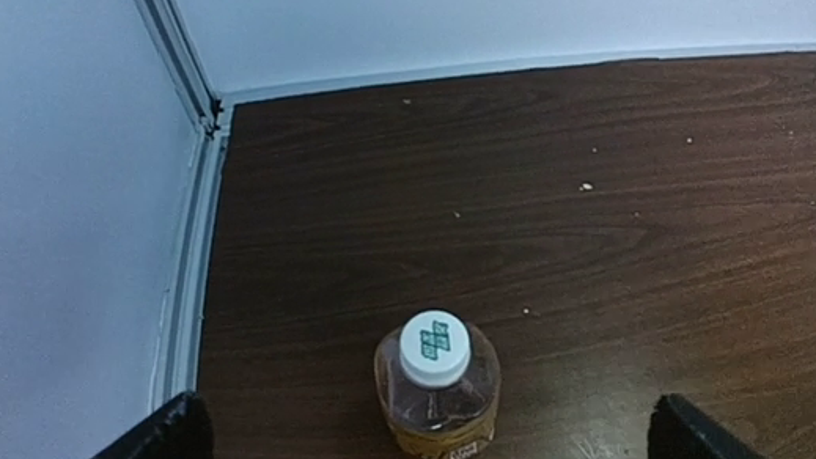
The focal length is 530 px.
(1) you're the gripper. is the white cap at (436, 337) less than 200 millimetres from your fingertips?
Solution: yes
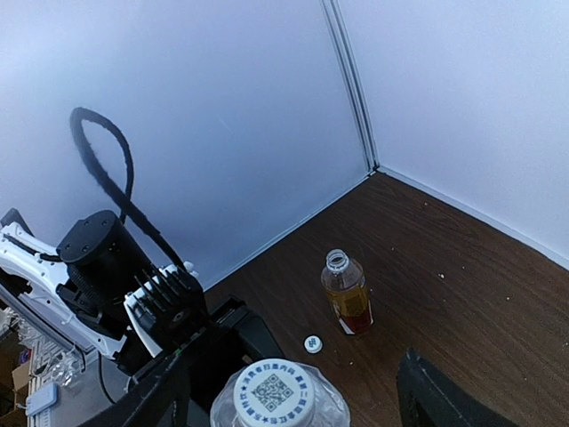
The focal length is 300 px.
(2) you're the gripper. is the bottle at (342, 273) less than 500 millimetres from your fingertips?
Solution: yes
